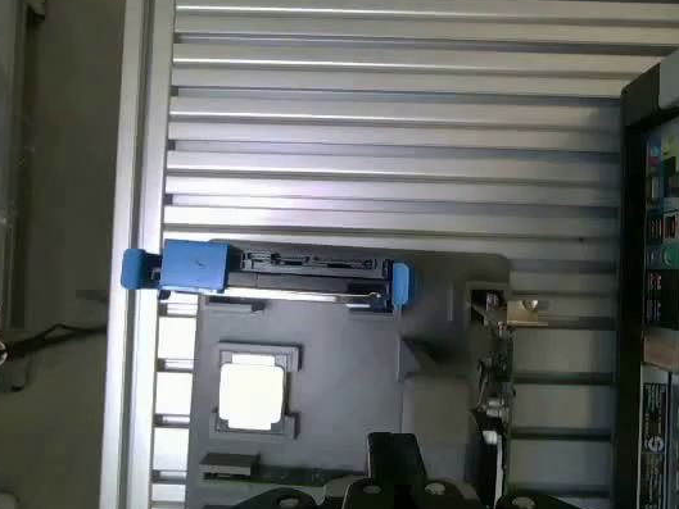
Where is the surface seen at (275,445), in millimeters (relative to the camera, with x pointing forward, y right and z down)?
(349, -44, 132)

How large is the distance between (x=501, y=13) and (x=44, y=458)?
4.505ft

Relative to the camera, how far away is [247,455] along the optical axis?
0.348 m

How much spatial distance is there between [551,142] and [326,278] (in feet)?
0.785

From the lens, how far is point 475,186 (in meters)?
0.361

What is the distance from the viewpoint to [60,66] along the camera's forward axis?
4.137 ft

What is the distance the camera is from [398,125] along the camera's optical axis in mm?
366

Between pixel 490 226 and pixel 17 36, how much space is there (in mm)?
1256

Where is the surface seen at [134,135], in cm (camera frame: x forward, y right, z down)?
(37.0, -15.0, -8.7)

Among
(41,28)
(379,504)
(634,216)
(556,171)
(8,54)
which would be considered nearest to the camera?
(379,504)

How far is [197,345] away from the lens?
0.357 metres

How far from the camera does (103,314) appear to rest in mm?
1235

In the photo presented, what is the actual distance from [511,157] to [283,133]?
0.166 m

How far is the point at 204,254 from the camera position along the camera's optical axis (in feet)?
0.665

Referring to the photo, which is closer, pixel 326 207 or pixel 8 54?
pixel 326 207

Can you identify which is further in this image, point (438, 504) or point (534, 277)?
point (534, 277)

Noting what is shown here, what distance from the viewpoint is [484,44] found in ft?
1.195

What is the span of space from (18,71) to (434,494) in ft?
4.534

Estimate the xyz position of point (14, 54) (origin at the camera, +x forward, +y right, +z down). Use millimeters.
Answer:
(1149, -734, -453)

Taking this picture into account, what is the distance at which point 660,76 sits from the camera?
0.301 meters

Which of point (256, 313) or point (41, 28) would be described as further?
point (41, 28)

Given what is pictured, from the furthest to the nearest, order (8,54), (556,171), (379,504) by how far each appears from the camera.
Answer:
(8,54), (556,171), (379,504)

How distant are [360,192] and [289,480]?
0.201 metres
